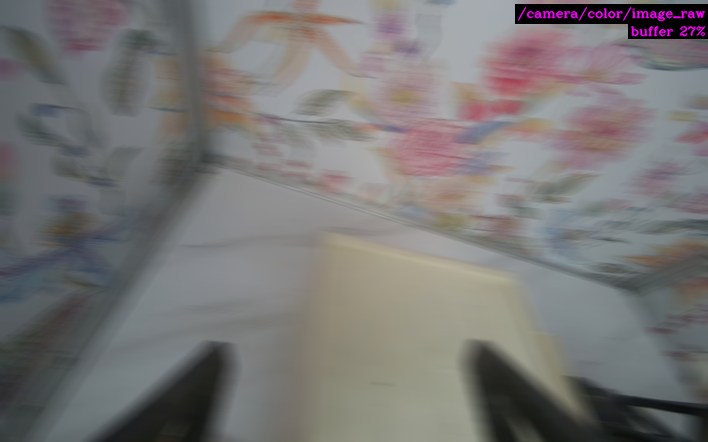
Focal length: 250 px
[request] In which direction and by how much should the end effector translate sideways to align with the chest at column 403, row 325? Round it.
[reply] 0.04 m right
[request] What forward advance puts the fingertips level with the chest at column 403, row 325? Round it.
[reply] 0.06 m
